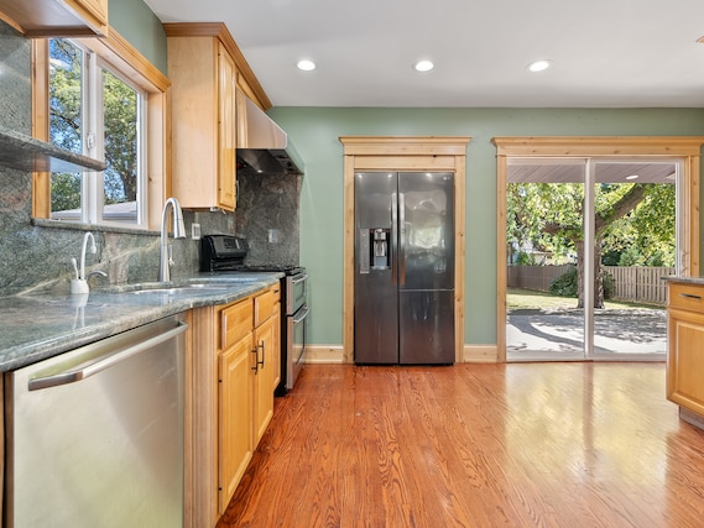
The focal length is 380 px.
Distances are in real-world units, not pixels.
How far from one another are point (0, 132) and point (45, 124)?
65 cm

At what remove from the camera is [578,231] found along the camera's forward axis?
3812 millimetres

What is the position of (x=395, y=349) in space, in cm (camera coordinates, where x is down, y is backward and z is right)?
(80, -354, 41)

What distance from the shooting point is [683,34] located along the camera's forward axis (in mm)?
2463

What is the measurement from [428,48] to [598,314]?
309 cm

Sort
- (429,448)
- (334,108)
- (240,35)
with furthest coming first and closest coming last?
1. (334,108)
2. (240,35)
3. (429,448)

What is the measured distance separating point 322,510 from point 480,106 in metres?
3.61

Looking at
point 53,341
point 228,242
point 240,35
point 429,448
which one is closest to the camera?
point 53,341

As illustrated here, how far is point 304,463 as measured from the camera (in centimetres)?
190

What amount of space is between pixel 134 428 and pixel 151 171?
6.03ft

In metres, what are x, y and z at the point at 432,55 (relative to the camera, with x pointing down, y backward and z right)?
(-1.53, -2.75, 0.59)

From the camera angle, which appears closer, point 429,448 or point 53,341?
point 53,341

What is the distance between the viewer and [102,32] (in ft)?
4.41

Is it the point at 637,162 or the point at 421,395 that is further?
the point at 637,162

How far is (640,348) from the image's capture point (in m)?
3.85

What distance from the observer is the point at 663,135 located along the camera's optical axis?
3.66m

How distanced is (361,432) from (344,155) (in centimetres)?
253

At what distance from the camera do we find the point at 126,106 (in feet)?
7.18

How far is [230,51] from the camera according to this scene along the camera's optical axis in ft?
8.58

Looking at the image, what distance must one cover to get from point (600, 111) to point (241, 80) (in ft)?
11.1

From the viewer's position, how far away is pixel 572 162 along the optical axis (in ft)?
12.3

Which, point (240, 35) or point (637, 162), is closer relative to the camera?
point (240, 35)

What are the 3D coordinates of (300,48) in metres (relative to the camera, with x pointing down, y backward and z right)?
(-1.53, -2.68, -0.37)
